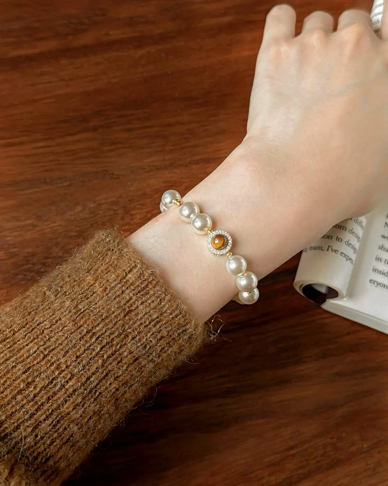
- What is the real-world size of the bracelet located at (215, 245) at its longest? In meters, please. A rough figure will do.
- At its longest, the bracelet located at (215, 245) measures roughly 0.06 meters.
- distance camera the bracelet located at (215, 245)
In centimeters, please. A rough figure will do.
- The bracelet located at (215, 245) has a depth from the camera of 25 centimeters.
